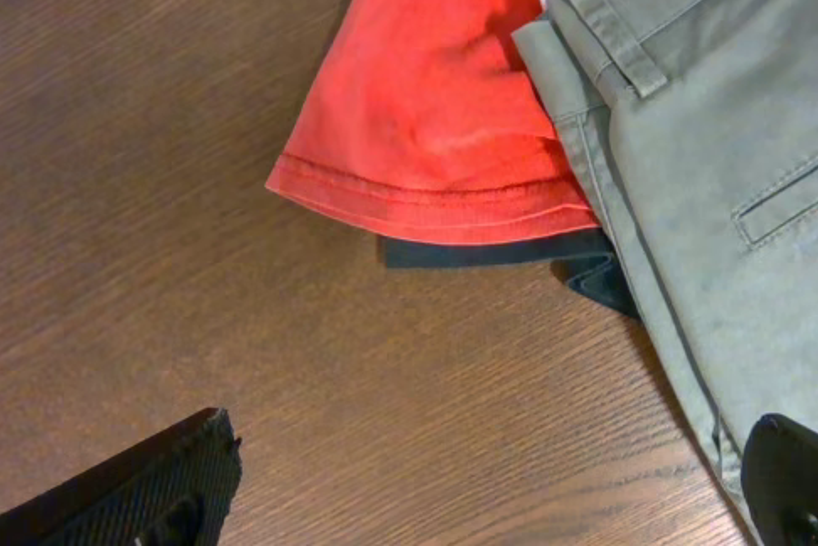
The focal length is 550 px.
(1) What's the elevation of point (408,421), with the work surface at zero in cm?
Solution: Approximately 0.0 cm.
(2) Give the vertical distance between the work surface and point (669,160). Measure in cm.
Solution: Approximately 3.5 cm.
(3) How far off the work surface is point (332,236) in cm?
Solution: Approximately 0.0 cm.
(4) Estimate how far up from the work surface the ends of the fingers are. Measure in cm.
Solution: Approximately 13.0 cm.
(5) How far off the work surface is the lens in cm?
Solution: Approximately 22.6 cm.
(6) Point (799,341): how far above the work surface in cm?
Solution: Approximately 2.5 cm.
